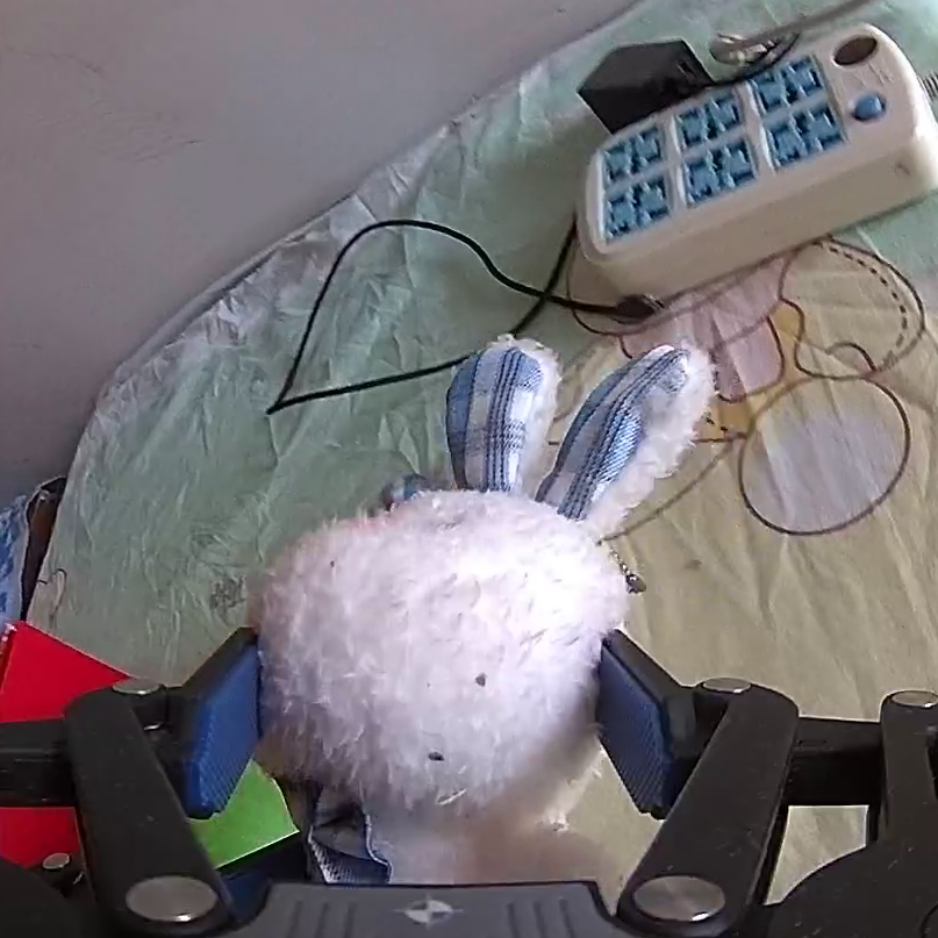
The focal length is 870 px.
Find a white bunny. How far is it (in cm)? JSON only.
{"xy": [429, 637], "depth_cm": 11.8}
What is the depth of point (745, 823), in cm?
6.5
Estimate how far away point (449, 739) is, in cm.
11.4
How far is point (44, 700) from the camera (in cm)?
32.8
